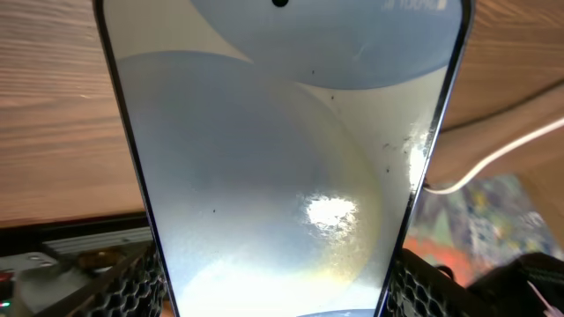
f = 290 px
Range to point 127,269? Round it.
0.07 m
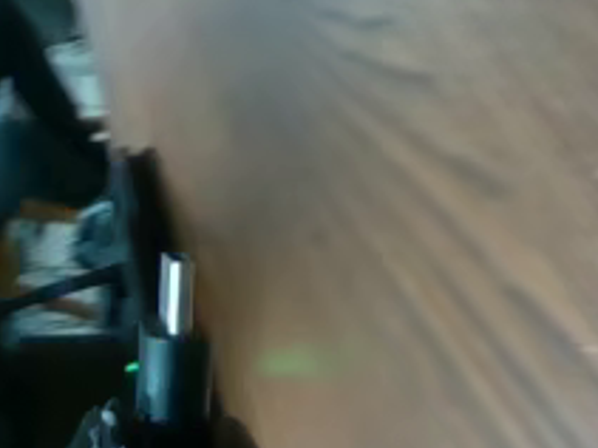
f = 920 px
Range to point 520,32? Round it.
0.25 m
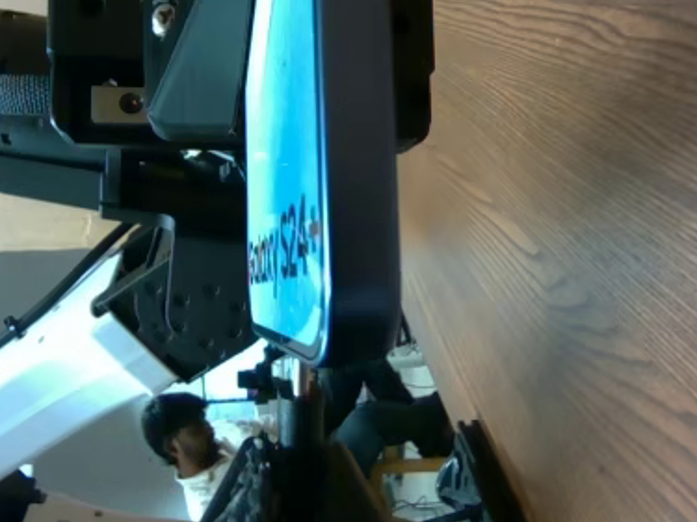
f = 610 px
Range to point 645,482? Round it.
0.32 m
